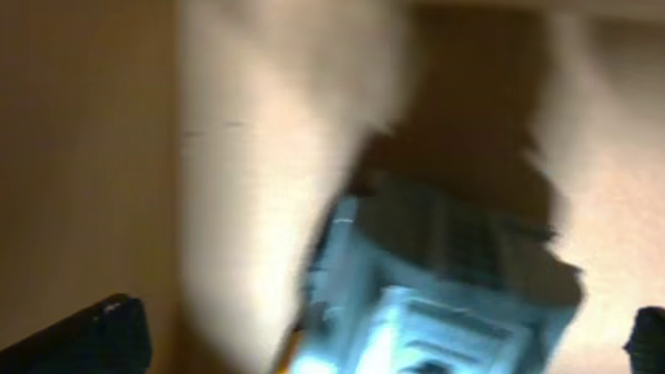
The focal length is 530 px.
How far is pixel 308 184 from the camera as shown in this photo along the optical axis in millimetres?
162

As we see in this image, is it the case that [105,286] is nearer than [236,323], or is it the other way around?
[105,286]

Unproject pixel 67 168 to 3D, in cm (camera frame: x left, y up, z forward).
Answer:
(5.5, 0.4, 11.7)

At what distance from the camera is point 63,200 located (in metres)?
0.117

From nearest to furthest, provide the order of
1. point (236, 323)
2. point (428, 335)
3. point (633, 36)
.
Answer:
point (428, 335)
point (633, 36)
point (236, 323)

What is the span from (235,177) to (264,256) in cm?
2.7

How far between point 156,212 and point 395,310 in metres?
0.085

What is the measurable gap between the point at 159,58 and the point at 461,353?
0.107 metres

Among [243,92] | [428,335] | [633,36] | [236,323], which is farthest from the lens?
[236,323]

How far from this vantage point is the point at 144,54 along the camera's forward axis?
13.8 cm

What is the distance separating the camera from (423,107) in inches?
5.81

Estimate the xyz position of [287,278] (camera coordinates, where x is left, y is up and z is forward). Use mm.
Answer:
(14, -28, 172)

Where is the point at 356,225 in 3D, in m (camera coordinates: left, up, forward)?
(-0.005, -0.008, 0.109)

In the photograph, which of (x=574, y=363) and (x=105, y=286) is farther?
(x=574, y=363)

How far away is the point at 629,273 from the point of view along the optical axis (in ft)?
0.493

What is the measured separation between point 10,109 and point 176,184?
0.066 metres

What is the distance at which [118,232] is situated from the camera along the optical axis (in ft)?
0.454

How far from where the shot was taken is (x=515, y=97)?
14.2cm

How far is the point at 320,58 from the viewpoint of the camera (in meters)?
0.150

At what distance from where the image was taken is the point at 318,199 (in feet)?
0.533

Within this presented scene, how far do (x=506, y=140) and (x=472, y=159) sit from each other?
1.1 centimetres

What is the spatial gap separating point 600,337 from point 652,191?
48mm
